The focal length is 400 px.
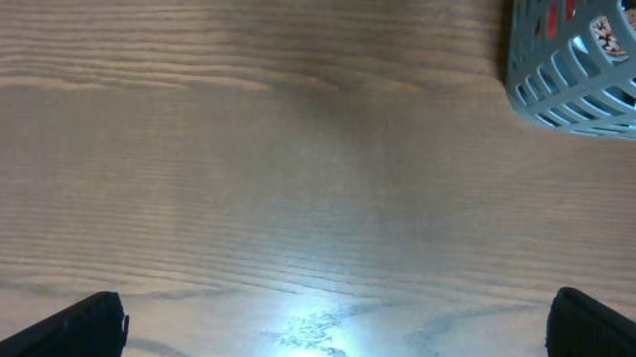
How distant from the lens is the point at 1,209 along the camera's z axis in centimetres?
36.8

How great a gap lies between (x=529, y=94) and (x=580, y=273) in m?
0.16

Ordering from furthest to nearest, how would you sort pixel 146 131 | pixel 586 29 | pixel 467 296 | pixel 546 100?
pixel 146 131 > pixel 467 296 > pixel 546 100 > pixel 586 29

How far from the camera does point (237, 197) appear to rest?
354 millimetres

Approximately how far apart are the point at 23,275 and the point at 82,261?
6.0cm

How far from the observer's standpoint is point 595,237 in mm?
332

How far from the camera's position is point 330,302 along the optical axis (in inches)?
13.48

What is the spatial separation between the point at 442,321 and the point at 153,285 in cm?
25.5

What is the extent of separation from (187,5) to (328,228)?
0.25 metres

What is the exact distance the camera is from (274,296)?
34.6 centimetres

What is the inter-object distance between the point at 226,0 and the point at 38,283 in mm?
318

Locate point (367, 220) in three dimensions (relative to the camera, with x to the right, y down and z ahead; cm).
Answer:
(4.3, 3.6, 34.5)

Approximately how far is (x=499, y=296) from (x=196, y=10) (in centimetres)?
37.2

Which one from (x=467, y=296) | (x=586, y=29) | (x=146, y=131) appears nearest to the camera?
(x=586, y=29)

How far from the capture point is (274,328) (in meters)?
0.34

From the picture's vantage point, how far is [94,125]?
0.37m

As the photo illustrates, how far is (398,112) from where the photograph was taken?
1.145 ft

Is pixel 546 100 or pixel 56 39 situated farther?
pixel 56 39

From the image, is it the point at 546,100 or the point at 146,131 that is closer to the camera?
the point at 546,100

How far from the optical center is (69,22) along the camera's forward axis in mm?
375

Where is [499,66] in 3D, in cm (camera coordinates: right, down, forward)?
(15.8, -9.8, 34.5)

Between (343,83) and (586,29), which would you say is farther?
(343,83)

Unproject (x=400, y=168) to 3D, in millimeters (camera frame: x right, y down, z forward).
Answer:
(72, -9, 346)
